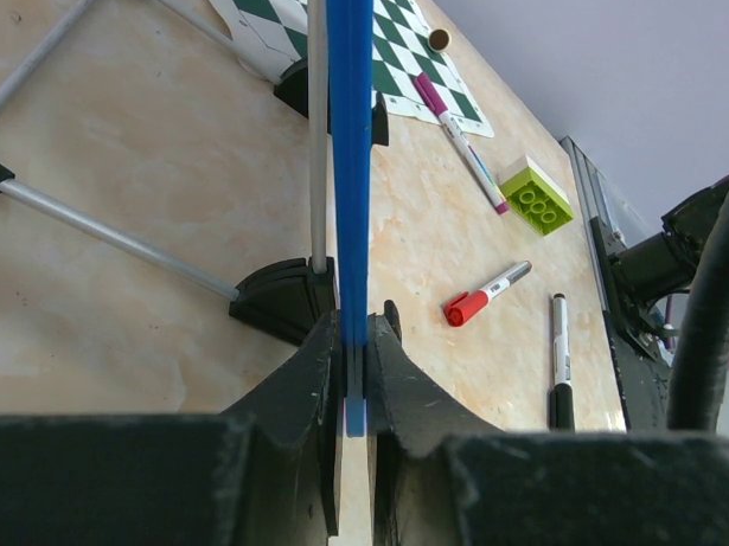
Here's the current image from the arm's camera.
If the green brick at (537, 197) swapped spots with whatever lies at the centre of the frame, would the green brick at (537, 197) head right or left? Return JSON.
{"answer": "left"}
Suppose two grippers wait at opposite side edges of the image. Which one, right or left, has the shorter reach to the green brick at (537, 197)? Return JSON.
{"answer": "right"}
